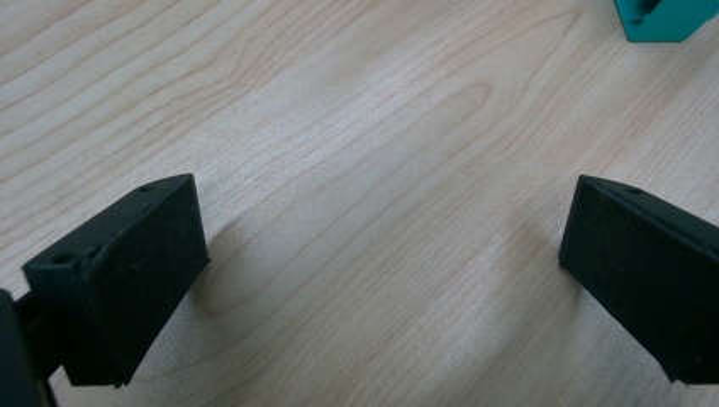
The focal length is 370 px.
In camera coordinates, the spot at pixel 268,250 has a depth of 9.6 centimetres.
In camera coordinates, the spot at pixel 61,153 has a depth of 10.5 centimetres.
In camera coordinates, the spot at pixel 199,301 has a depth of 9.1 centimetres.
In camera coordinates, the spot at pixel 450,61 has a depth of 11.9 centimetres.
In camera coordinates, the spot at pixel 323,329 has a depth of 8.8 centimetres.
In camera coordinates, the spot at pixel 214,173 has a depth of 10.3 centimetres.
